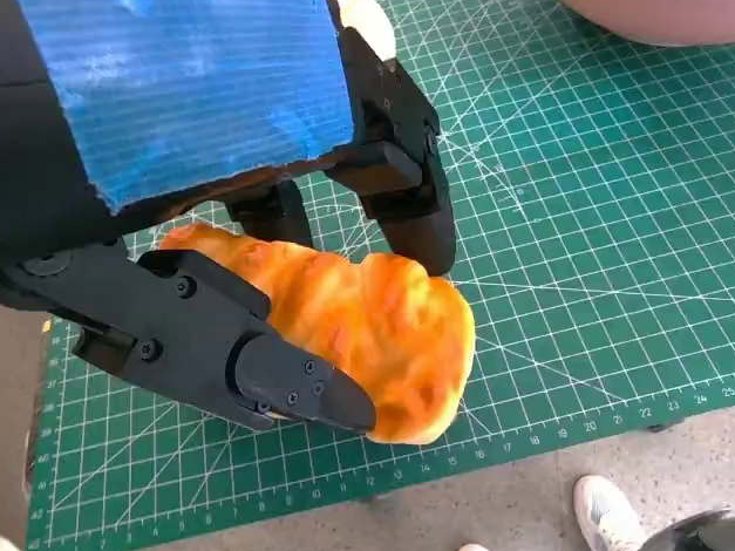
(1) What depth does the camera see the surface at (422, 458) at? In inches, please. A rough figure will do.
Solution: 6
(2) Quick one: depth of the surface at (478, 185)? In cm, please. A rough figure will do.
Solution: 21
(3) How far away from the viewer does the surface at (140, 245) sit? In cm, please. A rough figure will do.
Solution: 21
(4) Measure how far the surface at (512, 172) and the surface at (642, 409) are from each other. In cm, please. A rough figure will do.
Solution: 11
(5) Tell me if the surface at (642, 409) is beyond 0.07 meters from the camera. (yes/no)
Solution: yes
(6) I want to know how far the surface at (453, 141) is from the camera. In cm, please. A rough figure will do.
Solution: 22
